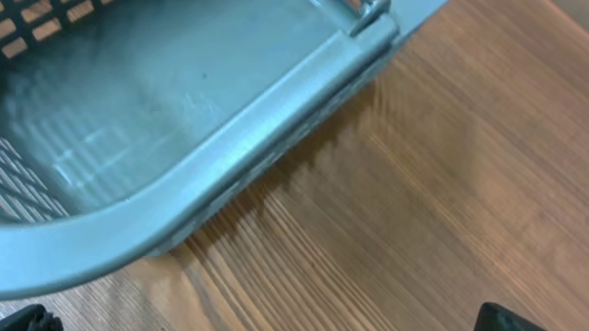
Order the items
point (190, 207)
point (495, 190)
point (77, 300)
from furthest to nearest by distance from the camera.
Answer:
point (495, 190), point (77, 300), point (190, 207)

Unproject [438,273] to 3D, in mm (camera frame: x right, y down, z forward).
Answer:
(143, 108, 426)

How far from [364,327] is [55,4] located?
1.351ft

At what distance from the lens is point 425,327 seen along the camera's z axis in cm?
40.3

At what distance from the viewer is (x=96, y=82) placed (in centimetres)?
39.6

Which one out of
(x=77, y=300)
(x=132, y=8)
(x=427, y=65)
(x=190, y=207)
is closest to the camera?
(x=190, y=207)

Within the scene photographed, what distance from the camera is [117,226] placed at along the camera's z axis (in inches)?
4.21

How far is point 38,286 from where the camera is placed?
3.92 inches

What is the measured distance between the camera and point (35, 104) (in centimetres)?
37.6

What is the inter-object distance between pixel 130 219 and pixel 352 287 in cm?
32.7

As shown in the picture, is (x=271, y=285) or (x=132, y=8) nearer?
(x=271, y=285)

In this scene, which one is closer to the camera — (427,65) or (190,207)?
(190,207)

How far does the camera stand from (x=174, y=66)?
0.421 m

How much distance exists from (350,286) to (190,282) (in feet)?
0.493

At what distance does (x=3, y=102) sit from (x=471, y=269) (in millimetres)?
481

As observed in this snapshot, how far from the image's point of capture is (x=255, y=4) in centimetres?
47.2

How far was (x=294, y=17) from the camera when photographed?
0.477 m

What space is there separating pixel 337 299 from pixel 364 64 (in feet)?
0.973

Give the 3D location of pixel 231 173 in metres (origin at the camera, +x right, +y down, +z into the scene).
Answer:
(-0.019, 0.002, 0.120)

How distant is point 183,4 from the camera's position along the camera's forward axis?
17.65 inches

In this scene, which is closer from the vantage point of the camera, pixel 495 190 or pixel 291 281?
pixel 291 281

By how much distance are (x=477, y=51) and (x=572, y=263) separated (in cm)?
27.4

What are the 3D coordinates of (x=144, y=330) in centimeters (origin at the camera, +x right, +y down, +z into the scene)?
(-13.0, 14.3, 34.9)
